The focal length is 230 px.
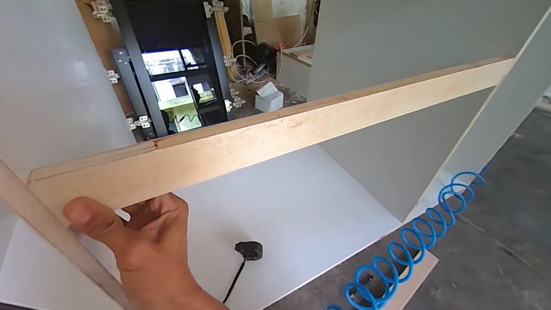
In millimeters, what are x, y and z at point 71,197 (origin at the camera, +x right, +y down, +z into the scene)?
(-159, 33, 183)

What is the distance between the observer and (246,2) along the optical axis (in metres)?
1.78

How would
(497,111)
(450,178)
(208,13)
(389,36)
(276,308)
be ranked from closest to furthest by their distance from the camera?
1. (276,308)
2. (389,36)
3. (497,111)
4. (450,178)
5. (208,13)

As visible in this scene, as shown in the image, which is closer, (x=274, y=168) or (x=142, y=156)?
(x=142, y=156)

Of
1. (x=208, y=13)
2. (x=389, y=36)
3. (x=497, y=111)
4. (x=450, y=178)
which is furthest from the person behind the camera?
(x=208, y=13)

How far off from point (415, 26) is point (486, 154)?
0.53 metres

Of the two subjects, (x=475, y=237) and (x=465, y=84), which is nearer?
(x=465, y=84)

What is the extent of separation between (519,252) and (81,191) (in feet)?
3.82

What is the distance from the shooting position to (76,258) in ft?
0.72

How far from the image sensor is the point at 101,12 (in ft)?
2.82

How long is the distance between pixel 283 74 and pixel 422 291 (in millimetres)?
1383

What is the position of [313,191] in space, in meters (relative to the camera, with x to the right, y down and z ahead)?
(0.149, 0.142, 0.908)

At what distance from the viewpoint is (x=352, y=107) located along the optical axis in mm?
289

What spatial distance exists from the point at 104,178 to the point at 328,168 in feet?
2.73

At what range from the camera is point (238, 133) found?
0.747 ft

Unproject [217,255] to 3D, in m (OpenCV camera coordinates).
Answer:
(-0.159, 0.279, 0.650)

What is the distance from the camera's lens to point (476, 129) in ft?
2.74

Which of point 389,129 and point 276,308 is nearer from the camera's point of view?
point 276,308

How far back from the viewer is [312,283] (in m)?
0.68

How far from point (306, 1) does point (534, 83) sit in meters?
1.79

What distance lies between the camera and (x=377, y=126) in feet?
3.15

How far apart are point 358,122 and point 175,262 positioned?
0.27 metres

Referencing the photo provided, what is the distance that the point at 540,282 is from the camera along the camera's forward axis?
68.5 cm
